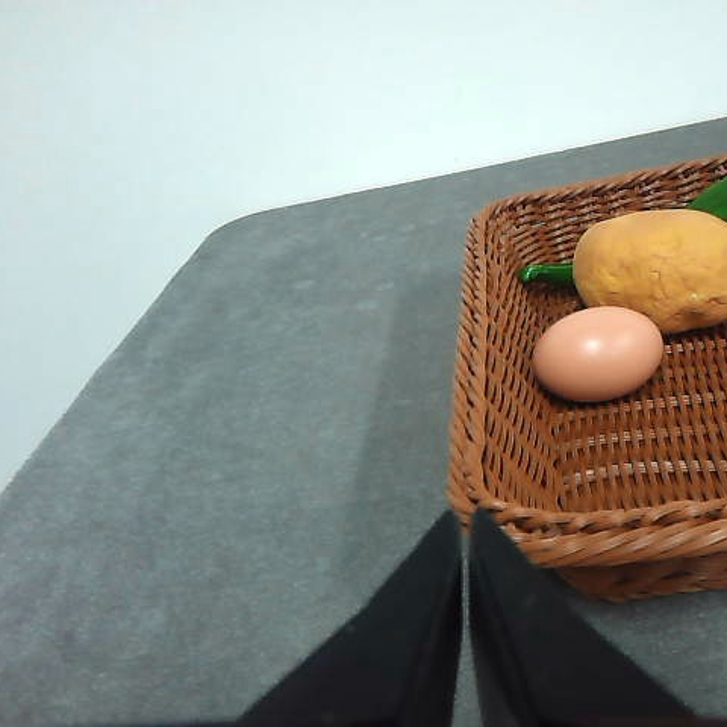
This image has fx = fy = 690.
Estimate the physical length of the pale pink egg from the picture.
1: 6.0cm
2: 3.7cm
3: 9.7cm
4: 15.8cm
1

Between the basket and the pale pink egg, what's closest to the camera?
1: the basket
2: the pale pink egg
1

